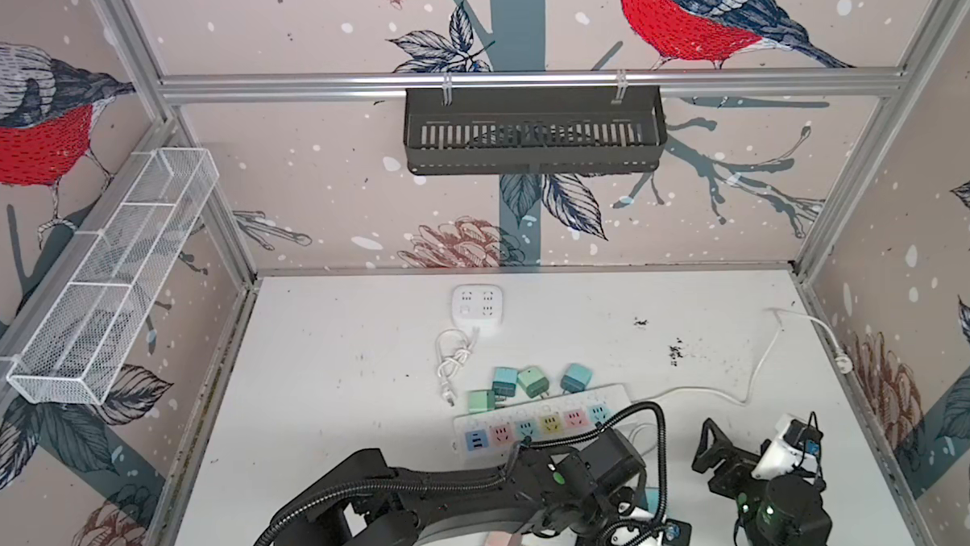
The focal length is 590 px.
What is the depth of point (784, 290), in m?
1.206
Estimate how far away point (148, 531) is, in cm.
94.2
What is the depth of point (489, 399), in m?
1.005
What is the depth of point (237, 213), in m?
1.169
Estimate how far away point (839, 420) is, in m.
1.007
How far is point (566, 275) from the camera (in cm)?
127.5
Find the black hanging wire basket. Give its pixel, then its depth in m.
(449, 131), 0.958 m
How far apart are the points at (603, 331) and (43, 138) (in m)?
0.916
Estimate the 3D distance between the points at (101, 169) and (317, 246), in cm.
43.8
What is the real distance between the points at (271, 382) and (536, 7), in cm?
77.3
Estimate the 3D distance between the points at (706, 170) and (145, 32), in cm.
96.9
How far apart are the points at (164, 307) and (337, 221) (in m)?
0.356
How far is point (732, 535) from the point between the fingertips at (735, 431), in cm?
14.5
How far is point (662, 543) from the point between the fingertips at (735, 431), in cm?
23.7
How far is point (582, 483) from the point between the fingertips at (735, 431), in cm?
30.7
